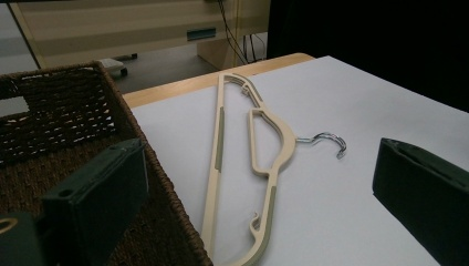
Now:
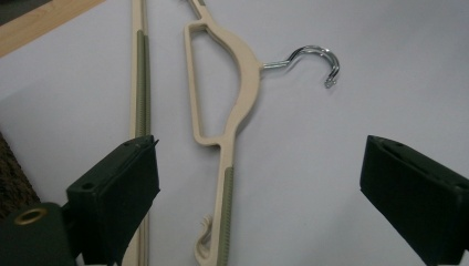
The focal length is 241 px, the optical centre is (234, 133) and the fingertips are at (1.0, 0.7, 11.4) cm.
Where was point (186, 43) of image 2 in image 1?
[250, 119]
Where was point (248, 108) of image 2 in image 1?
[287, 158]
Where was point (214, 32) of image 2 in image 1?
[267, 116]
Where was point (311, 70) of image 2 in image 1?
[327, 147]
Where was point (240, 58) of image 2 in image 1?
[283, 131]
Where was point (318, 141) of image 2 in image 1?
[332, 186]
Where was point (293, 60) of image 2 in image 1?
[316, 140]
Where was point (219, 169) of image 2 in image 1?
[267, 187]
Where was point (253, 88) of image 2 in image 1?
[291, 148]
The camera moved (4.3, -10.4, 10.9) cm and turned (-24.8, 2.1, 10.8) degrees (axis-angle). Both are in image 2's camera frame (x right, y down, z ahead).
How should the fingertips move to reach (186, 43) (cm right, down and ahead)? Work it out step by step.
Match in image 1: (250, 119)
Lens distortion: small
Corrected for the turn = (250, 119) rotated by (24.8, -2.1, -10.8) degrees = (228, 3)
Parallax in x = 228 - 186 = 42 px
Pixels from centre = 228 - 234 = -6 px
Depth = (focal length * move right - pixels from centre * move ahead) / parallax = (241 * 4.3 - (-6) * 10.9) / 42 = (1036.3 - (-65.4)) / 42 = 1101.7 / 42 = 26.2 cm
Right of the camera = (x - centre x) * depth / focal length = (186 - 234) * 26.2 / 241 = -5.2 cm
Down from the camera = (y - centre y) * depth / focal length = (43 - 133) * 26.2 / 241 = -9.8 cm
From the fingertips = (right, down, depth) - fingertips = (-5.2, -9.8, 26.2) - (1.0, 0.7, 11.4) = (-6.2, -10.5, 14.8) cm
Would closing now pinch that exact spot? no
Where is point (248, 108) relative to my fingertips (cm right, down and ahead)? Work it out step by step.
Match in image 1: (287, 158)
Lens distortion: small
Corrected for the turn = (287, 158) rotated by (24.8, -2.1, -10.8) degrees = (274, 41)
Parallax in y = 41 - 108 = -67 px
Pixels from centre = 41 - 133 = -92 px
Depth = (focal length * move down - pixels from centre * move ahead) / parallax = (241 * (-10.4) - (-92) * 10.9) / (-67) = (-2506.4 - (-1002.8)) / (-67) = -1503.6 / (-67) = 22.4 cm
Right of the camera = (x - centre x) * depth / focal length = (248 - 234) * 22.4 / 241 = 1.3 cm
Down from the camera = (y - centre y) * depth / focal length = (108 - 133) * 22.4 / 241 = -2.3 cm
From the fingertips = (right, down, depth) - fingertips = (1.3, -2.3, 22.4) - (1.0, 0.7, 11.4) = (0.3, -3.0, 11.0) cm
Would closing now pinch that exact spot? no
